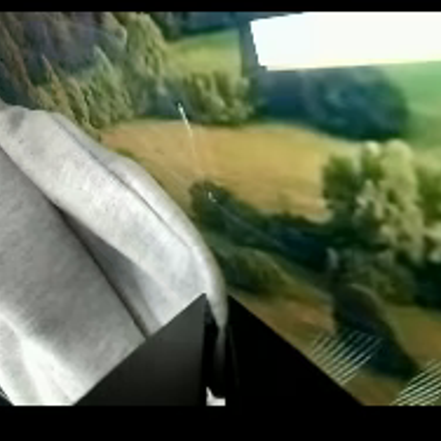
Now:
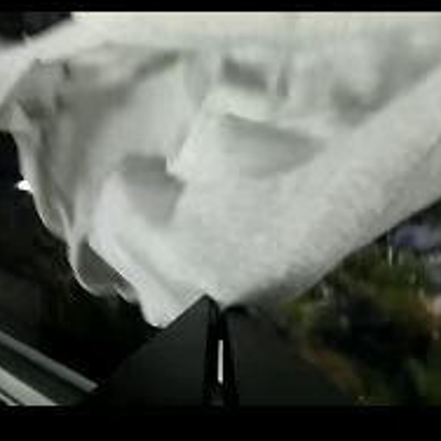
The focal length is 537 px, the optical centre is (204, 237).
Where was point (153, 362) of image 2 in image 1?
on the gripper
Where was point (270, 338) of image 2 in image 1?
on the gripper
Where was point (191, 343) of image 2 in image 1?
on the gripper
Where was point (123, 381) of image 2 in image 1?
on the gripper
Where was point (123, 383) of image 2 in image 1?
on the gripper
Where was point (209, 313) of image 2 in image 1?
on the gripper
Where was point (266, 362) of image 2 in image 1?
on the gripper
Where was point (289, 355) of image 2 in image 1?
on the gripper
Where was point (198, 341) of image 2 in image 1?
on the gripper
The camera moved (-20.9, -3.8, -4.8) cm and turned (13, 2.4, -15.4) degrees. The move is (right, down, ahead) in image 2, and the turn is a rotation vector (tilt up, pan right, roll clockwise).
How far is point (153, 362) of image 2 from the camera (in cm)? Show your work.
Match in image 1: it moves with the camera, so can't triangulate
Depth by eye ≈ 11.5 cm
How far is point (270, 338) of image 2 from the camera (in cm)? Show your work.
Match in image 1: it moves with the camera, so can't triangulate
Depth by eye ≈ 12.8 cm
